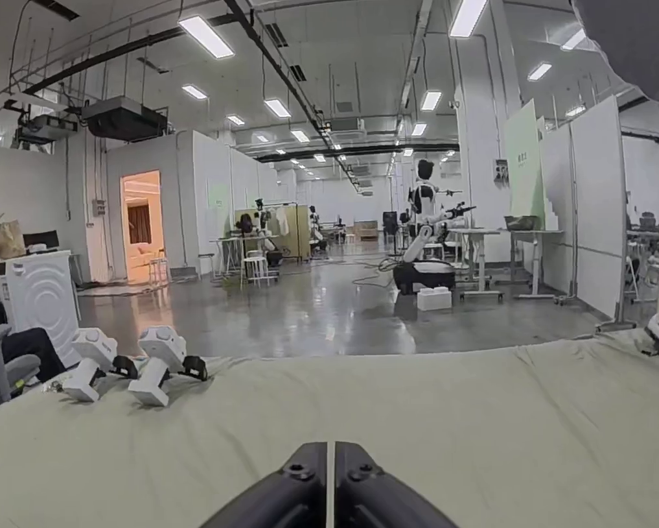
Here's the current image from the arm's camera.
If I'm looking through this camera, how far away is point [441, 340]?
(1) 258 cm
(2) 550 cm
1
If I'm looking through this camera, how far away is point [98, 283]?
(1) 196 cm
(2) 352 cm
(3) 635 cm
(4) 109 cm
3
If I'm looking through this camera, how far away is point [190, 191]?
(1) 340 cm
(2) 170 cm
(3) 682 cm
3
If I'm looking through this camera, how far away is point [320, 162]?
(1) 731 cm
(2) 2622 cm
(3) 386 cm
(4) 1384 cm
1
